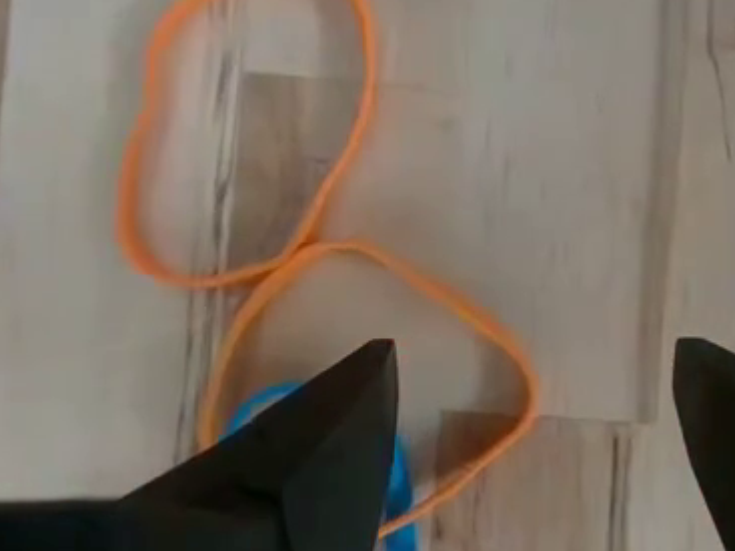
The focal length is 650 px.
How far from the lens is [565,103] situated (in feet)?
0.41

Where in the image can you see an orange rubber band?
(245, 99)

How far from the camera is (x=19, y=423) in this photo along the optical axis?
0.454ft

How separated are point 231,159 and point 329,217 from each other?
0.072ft

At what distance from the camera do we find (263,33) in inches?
5.10

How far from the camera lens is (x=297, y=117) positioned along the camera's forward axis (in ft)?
0.42

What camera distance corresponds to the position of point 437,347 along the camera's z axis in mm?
129

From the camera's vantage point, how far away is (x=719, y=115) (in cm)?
12.0

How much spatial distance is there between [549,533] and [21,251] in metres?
0.12

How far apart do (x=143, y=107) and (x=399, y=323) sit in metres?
0.06

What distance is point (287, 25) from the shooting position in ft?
0.42

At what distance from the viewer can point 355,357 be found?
98 millimetres

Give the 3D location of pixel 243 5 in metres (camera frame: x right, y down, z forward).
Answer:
(-0.024, -0.053, 0.130)

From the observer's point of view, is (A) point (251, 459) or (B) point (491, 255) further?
(B) point (491, 255)

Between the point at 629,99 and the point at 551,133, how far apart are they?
0.02m

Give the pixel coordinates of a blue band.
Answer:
(399, 485)

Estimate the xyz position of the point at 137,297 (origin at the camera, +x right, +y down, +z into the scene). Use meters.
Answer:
(-0.043, 0.004, 0.135)
